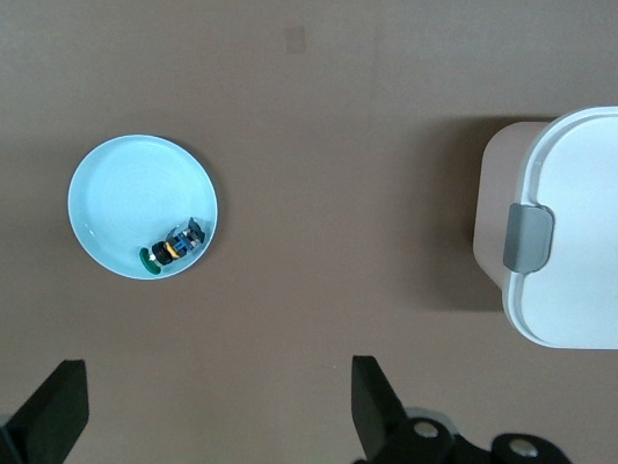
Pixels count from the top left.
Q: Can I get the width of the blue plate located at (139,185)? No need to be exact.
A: 7 inches
